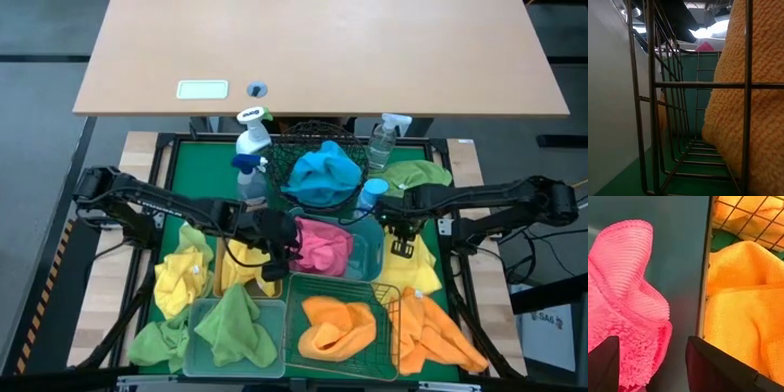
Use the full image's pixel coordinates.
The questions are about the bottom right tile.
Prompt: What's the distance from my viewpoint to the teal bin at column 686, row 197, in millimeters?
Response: Looks like 275mm.

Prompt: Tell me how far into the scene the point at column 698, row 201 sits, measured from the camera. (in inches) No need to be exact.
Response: Depth: 10in.

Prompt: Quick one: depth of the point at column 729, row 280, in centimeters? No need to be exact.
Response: Roughly 35cm.

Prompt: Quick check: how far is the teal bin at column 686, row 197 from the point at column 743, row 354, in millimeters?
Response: 171mm

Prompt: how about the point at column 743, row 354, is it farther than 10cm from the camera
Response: Yes

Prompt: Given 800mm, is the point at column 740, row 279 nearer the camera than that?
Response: Yes

